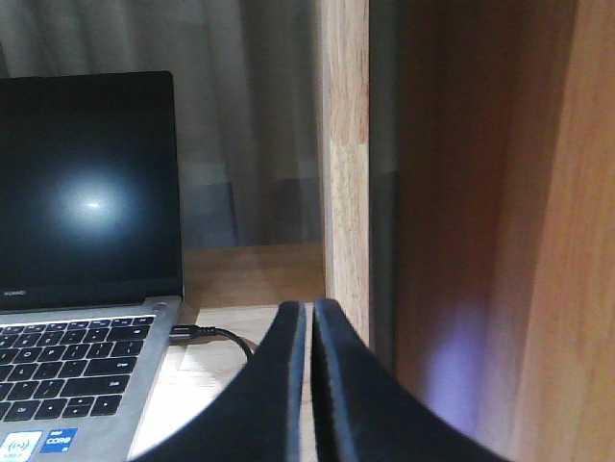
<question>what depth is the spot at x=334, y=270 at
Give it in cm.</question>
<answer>around 24.5 cm</answer>
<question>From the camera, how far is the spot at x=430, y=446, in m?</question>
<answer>around 0.061 m</answer>
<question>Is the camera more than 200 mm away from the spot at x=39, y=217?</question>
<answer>yes</answer>
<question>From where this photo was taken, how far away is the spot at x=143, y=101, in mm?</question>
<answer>around 467 mm</answer>
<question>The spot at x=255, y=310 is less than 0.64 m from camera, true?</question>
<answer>yes</answer>
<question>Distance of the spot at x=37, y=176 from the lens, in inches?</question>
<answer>around 18.0 in</answer>
